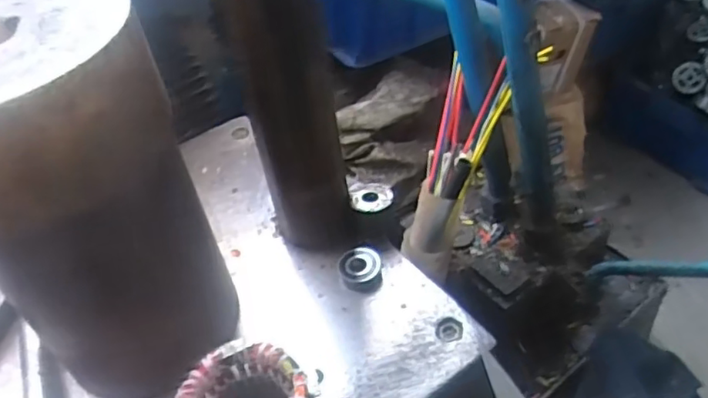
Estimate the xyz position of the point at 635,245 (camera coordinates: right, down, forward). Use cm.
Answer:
(47.4, 7.8, 101.0)

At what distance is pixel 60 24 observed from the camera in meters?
0.307

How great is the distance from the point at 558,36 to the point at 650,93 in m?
0.222

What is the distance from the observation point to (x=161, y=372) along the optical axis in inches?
16.82

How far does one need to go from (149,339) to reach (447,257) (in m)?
0.272

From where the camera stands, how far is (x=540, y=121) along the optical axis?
0.496 metres

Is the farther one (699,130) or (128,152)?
(699,130)

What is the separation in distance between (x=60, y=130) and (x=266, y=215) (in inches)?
10.86

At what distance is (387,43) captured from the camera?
0.740 metres

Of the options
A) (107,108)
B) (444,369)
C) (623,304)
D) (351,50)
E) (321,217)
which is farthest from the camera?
(351,50)

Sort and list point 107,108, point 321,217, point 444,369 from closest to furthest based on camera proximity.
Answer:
point 107,108, point 444,369, point 321,217

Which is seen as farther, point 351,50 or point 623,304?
point 351,50

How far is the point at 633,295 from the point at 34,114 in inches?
23.51

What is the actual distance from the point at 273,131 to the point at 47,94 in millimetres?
186

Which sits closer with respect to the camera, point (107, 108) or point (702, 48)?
point (107, 108)

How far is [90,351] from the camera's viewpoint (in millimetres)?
400

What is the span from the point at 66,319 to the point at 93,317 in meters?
0.015

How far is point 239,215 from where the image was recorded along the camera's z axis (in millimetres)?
551

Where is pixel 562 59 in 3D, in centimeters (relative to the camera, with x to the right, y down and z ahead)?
(32.3, -21.6, 93.2)

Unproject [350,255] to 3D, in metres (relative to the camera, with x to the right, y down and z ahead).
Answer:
(-0.003, 0.046, 0.492)

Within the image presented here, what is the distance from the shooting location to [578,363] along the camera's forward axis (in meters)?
0.583

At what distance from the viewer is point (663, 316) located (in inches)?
33.74

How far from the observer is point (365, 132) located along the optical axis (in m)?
0.697
